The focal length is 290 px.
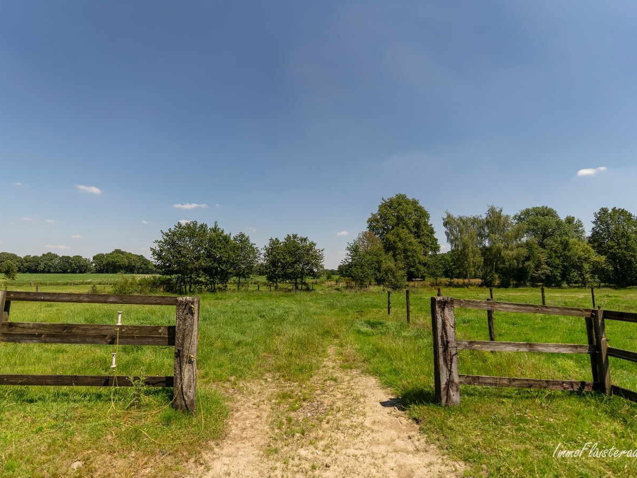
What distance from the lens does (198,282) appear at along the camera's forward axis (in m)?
36.3

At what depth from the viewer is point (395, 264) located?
43917mm

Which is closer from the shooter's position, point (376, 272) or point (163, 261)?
point (163, 261)

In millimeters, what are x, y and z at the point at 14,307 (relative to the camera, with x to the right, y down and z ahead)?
(-20278, 4595, 18307)

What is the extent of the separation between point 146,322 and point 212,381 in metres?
7.53

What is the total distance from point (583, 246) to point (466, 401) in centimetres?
6550

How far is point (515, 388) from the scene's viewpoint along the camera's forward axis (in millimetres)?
5643

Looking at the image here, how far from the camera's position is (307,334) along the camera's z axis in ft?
36.1

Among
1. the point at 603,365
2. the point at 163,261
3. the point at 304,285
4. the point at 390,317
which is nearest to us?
the point at 603,365

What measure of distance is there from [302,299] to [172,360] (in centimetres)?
2006

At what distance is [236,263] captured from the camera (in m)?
37.8

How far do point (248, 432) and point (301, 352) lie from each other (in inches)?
172

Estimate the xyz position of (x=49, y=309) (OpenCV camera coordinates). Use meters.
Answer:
(-16.05, 4.27, 16.48)

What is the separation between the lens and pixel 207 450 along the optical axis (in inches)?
153

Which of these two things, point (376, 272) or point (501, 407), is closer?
point (501, 407)

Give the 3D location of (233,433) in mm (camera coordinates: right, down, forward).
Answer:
(-1335, 3032, 4436)

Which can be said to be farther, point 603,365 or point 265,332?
point 265,332

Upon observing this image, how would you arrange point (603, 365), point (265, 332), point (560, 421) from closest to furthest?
point (560, 421)
point (603, 365)
point (265, 332)

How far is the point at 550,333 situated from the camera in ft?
37.6

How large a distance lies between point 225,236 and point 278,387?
34.0m

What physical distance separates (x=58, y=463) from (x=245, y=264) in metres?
36.5

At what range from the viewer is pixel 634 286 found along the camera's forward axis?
158 ft

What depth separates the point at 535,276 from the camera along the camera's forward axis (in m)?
50.4
